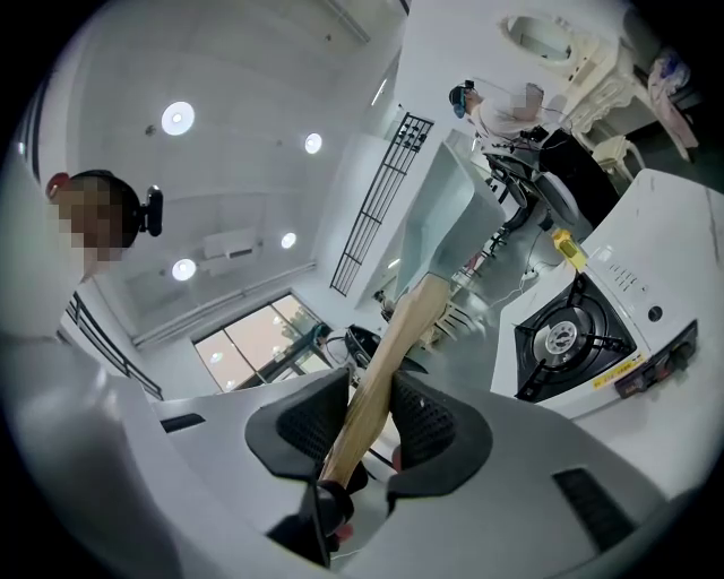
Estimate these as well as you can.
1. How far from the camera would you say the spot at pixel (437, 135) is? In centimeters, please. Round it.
307 centimeters
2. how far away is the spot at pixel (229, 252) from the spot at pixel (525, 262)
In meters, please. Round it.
5.43 meters
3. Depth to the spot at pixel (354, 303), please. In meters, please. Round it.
5.87 meters
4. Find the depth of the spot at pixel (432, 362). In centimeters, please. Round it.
278 centimeters
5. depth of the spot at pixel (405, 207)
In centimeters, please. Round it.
408 centimeters
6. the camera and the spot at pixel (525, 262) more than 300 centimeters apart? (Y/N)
N
